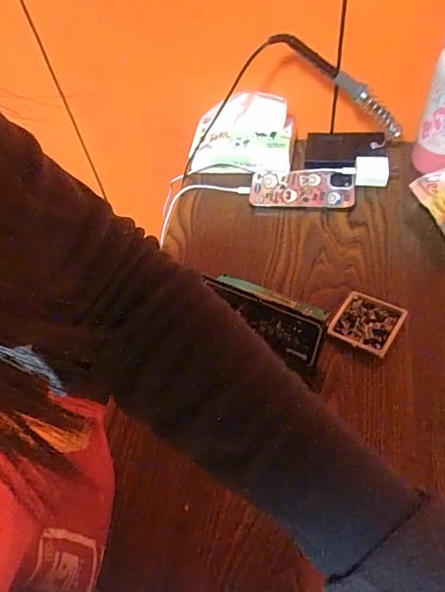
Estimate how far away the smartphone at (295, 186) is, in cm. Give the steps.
Opposite edges: (250, 189), (355, 189)
Physical size across the line of sight ≈ 14.4 cm
Size in the image = 355 - 250 = 105 px
Focal length ≈ 450 px
Depth = focal length * physical size / size in the image = 450 * 14.4 / 105 = 61.7 cm
